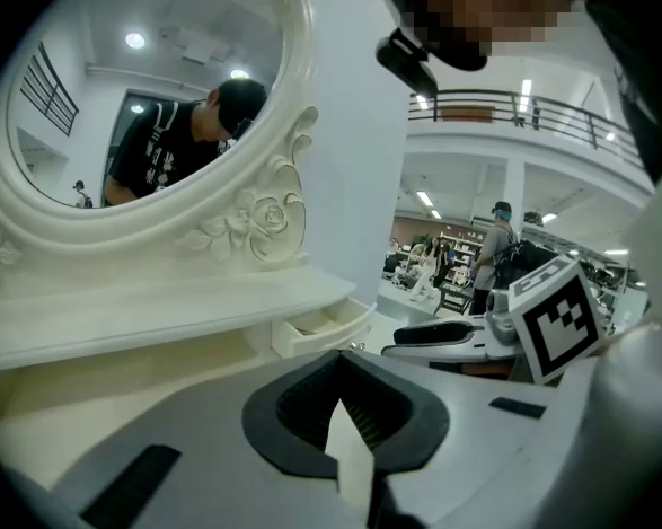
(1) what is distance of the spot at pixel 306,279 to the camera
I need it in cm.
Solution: Close to 29 cm.
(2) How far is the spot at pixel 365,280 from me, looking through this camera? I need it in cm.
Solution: It's roughly 66 cm from the lens.
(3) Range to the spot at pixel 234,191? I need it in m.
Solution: Roughly 0.21 m.
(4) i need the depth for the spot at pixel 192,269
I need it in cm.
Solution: Close to 20 cm.
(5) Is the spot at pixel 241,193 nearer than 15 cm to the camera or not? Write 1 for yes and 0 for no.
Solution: 0
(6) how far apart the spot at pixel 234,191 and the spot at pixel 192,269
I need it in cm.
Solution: Roughly 12 cm in a straight line.
